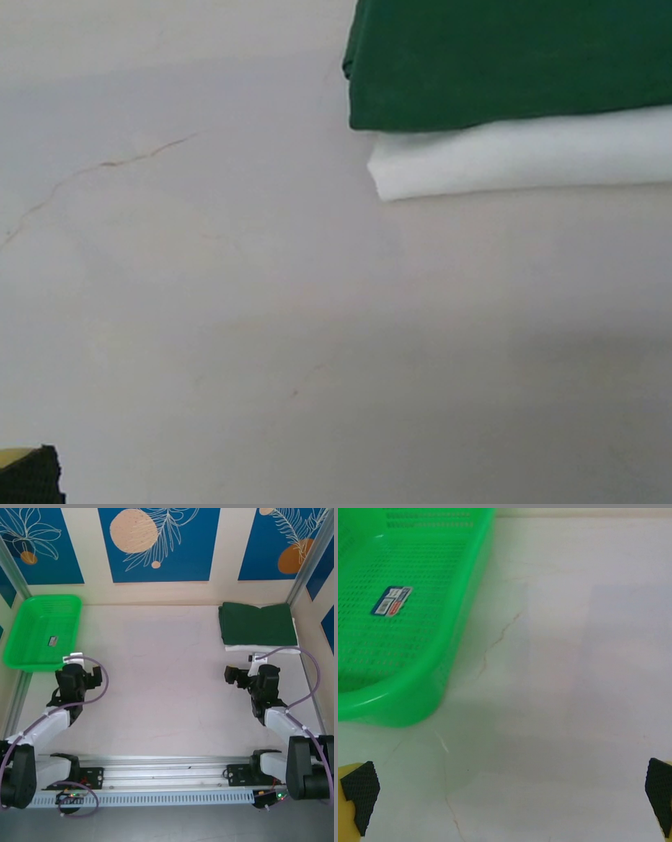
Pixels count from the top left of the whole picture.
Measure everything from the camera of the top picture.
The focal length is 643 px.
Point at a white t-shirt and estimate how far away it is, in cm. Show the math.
Location: (612, 149)
Opposite edges: (627, 112), (630, 184)
Size in the image = sqrt((630 - 627)^2 + (184 - 112)^2) = 72 px
Physical size ≈ 2.7 cm
Depth = focal length * physical size / size in the image = 643 * 2.7 / 72 = 24.1 cm
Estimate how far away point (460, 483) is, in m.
0.193
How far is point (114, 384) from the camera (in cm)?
23.6
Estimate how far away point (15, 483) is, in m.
0.084
